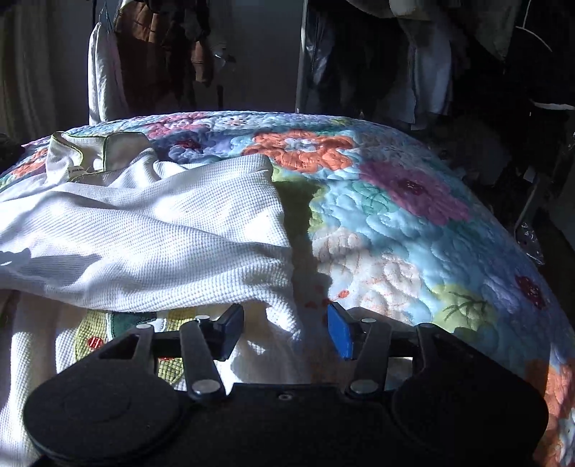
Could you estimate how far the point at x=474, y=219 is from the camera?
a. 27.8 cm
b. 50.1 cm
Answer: a. 27.8 cm
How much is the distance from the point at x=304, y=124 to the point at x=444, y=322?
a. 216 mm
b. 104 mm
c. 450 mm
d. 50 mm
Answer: c. 450 mm
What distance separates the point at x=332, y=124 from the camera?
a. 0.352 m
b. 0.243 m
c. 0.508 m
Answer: c. 0.508 m
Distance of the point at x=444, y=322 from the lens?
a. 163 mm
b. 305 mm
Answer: a. 163 mm
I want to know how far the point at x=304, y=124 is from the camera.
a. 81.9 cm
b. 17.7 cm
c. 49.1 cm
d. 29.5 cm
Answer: c. 49.1 cm
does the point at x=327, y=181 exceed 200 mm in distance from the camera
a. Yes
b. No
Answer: a. Yes
